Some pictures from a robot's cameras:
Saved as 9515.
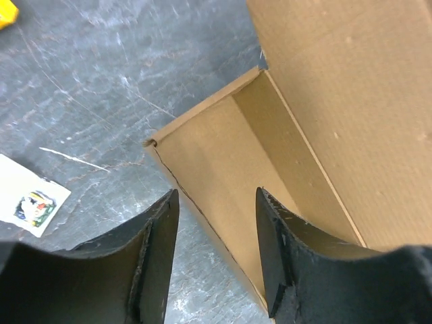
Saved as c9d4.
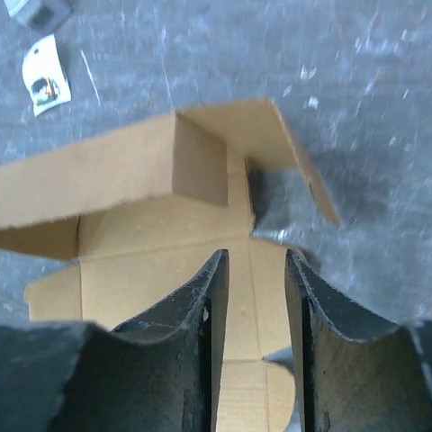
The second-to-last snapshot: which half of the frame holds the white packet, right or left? left
